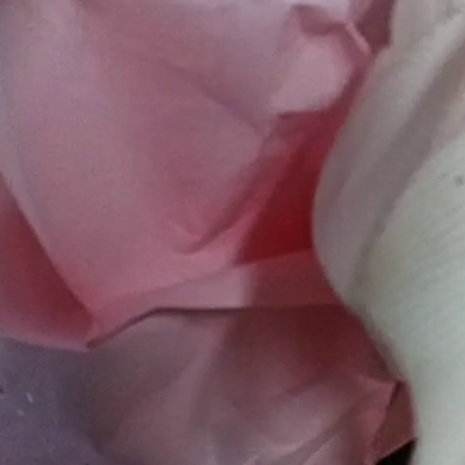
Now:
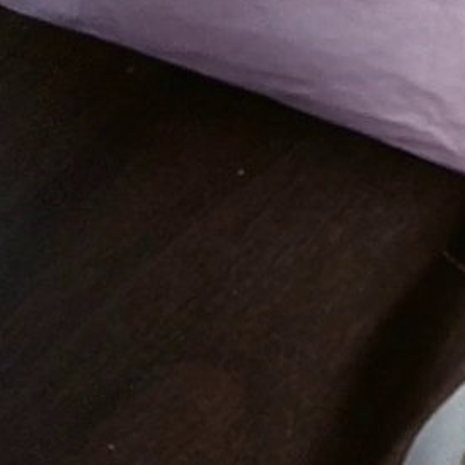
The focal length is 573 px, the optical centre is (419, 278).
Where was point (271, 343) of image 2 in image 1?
out of view
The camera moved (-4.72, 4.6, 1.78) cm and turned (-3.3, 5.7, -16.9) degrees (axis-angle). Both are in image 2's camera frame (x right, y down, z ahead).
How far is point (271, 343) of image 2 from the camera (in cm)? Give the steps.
Same point in image 1: out of view, so can't triangulate
Estimated depth ≈ 11.3 cm
